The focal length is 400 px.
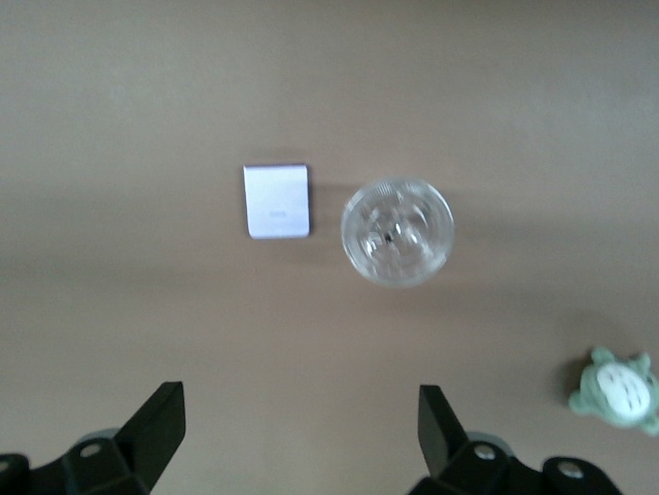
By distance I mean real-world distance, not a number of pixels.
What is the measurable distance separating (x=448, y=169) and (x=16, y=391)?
2.225 ft

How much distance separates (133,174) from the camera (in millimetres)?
491

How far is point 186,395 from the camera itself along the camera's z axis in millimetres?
569

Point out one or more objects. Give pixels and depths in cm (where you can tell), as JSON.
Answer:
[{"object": "grey-green plush", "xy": [618, 386], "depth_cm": 47.9}, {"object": "clear glass", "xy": [396, 231]}]

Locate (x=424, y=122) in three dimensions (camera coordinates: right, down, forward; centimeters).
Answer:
(10.9, -14.9, 46.7)

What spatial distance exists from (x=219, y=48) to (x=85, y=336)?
42.2cm

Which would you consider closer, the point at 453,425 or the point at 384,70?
the point at 453,425

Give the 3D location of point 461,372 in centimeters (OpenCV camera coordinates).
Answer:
(17.9, 17.1, 54.8)

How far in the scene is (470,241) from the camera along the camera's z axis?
501 mm

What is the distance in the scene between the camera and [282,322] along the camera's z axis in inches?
21.12

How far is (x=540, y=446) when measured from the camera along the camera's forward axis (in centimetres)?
57.6

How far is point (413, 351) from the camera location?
1.778ft

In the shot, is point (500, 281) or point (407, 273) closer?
point (407, 273)

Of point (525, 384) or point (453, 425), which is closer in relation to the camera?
point (453, 425)

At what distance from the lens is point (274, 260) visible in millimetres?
515

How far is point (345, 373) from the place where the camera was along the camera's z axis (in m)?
0.55

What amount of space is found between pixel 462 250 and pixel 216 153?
1.076 feet

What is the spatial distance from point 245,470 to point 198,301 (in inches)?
10.97
